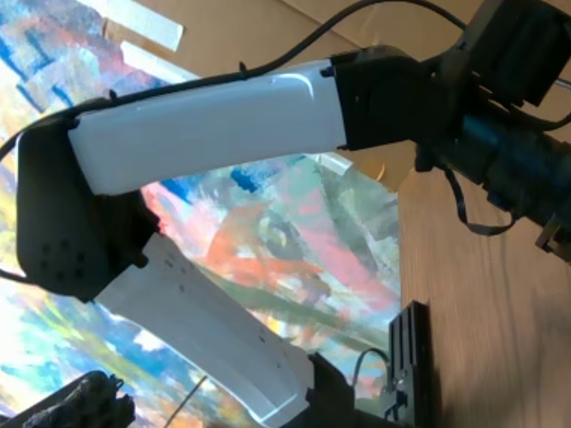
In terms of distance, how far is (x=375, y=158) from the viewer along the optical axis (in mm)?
919

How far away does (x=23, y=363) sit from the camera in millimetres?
1562

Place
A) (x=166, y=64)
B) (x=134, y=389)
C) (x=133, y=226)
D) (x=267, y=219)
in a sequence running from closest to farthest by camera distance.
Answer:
(x=133, y=226) < (x=166, y=64) < (x=267, y=219) < (x=134, y=389)

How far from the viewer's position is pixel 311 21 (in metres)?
0.79

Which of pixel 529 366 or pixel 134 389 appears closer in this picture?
pixel 529 366

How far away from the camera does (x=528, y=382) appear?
40.0 centimetres

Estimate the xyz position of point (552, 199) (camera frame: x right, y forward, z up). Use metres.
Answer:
(0.172, 0.297, 0.009)

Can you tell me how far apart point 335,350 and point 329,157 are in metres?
0.60

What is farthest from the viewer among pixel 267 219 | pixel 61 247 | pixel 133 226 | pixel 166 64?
pixel 267 219

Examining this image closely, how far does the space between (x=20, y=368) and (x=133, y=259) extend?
1457mm

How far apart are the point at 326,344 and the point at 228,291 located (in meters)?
0.30

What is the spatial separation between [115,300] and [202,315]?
6.7 cm

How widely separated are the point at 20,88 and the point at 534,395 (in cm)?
102.5

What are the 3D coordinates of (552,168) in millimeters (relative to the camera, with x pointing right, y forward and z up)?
(171, 296, 30)

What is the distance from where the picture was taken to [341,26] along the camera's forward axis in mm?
787

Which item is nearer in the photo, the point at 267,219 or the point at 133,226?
the point at 133,226

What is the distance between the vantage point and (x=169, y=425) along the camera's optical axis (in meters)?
1.62

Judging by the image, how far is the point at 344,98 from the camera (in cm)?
30.6

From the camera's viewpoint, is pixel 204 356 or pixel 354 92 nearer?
pixel 354 92

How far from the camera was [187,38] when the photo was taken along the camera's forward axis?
853 millimetres

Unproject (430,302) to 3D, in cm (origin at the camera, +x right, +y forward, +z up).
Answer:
(19.2, 62.8, -11.6)

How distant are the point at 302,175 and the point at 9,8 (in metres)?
0.59

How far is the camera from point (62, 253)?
0.34 meters
